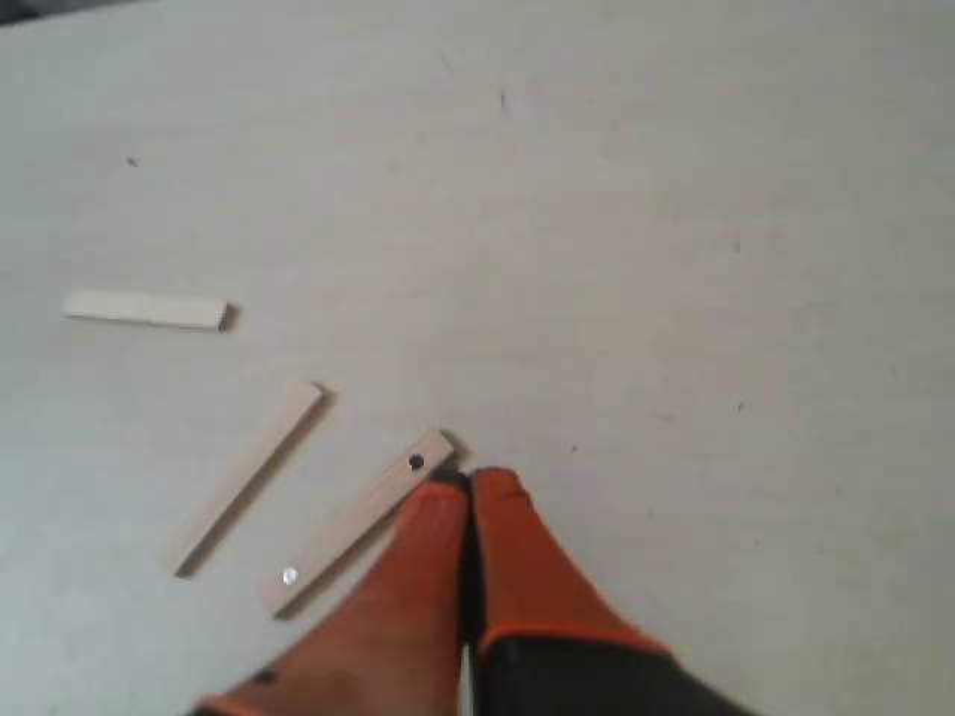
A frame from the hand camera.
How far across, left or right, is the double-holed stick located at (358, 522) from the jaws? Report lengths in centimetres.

left 5.2

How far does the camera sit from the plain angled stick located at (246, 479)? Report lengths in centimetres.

36.9

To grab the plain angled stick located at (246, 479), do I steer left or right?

left

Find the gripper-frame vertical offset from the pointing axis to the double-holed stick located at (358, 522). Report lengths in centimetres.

down 13.3

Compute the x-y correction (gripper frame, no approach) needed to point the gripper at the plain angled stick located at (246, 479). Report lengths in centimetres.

left 11.1, down 12.8

